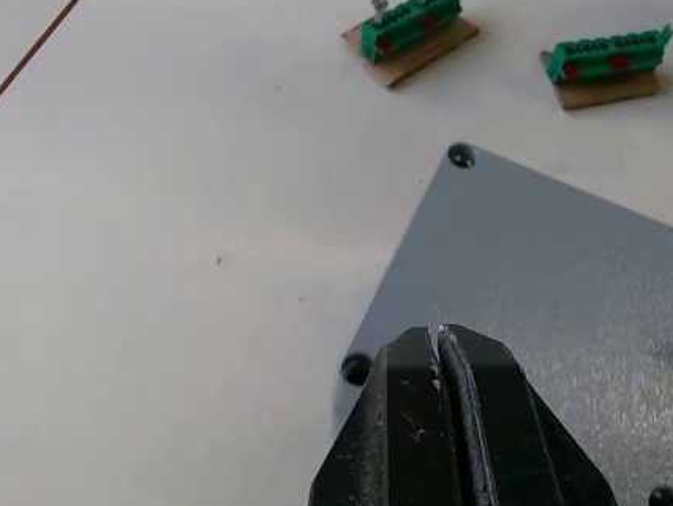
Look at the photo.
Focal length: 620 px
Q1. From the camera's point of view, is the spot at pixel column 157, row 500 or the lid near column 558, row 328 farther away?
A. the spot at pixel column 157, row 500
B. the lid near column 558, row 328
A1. A.

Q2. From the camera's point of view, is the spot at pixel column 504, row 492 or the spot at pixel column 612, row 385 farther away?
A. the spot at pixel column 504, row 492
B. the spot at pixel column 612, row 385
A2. B.

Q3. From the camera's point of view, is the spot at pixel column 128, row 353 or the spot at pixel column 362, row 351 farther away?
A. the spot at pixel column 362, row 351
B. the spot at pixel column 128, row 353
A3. B.

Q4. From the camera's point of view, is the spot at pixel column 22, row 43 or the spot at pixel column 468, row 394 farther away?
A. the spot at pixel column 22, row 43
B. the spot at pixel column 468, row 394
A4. A.

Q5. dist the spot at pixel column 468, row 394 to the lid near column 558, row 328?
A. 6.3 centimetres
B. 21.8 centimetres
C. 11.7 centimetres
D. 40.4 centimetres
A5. A.

